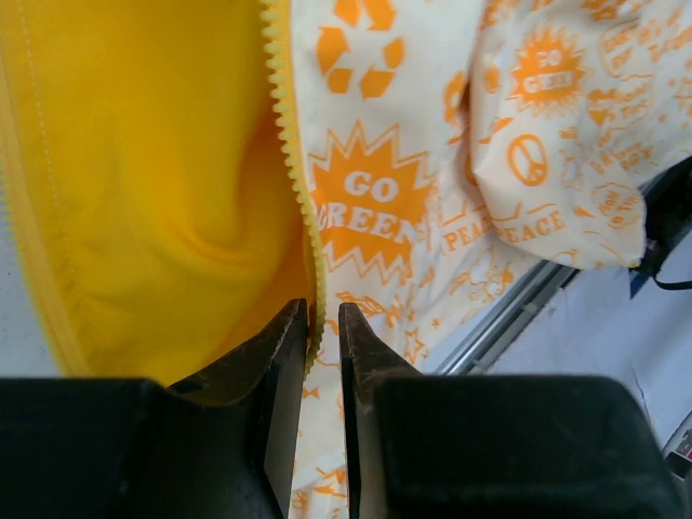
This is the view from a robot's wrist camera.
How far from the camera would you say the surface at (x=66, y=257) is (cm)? 15.7
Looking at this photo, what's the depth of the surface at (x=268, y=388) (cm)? 7.7
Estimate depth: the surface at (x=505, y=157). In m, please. 0.252
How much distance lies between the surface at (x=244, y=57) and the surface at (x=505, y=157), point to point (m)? 0.172
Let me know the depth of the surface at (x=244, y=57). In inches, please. 5.6
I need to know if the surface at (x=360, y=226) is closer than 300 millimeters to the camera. Yes.
